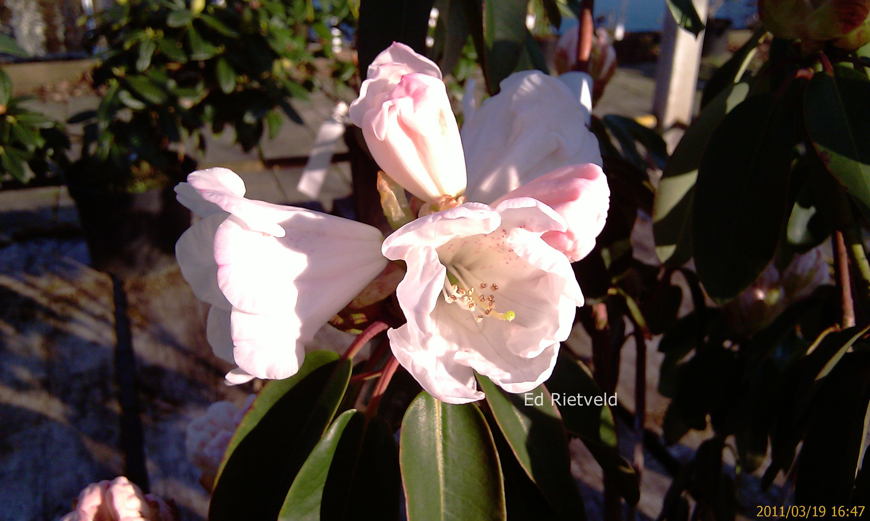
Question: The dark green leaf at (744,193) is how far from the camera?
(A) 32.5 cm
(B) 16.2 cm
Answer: (A) 32.5 cm

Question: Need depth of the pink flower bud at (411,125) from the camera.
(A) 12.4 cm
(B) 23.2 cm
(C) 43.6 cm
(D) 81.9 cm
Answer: (B) 23.2 cm

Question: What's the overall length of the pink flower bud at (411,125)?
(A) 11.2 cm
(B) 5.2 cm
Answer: (B) 5.2 cm

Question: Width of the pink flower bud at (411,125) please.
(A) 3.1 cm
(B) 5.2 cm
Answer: (A) 3.1 cm

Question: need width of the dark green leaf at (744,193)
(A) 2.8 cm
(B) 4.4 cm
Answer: (B) 4.4 cm

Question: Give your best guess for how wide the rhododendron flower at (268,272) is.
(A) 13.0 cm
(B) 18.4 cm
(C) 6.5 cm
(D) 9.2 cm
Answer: (C) 6.5 cm

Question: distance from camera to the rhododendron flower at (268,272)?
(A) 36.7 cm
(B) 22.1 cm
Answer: (B) 22.1 cm

